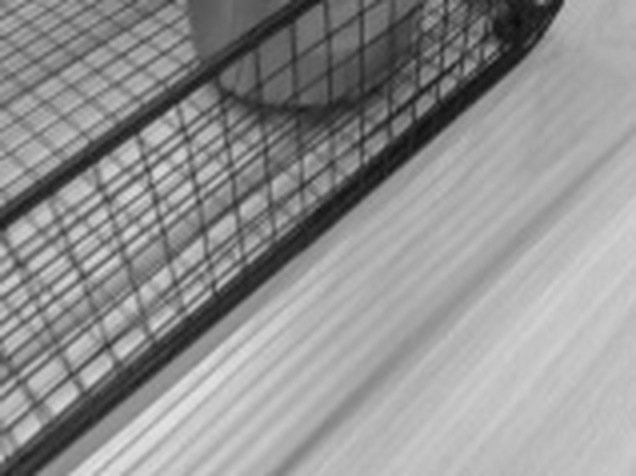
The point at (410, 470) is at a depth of 25.5 cm.
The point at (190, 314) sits 27.8 cm from the camera.
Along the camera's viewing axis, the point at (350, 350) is 27.7 cm out.
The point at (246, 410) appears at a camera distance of 26.4 cm.
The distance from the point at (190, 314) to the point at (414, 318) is 7.0 cm.
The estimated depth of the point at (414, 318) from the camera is 28.3 cm.
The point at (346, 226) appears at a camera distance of 30.5 cm.
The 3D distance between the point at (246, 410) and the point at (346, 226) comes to 7.5 cm.
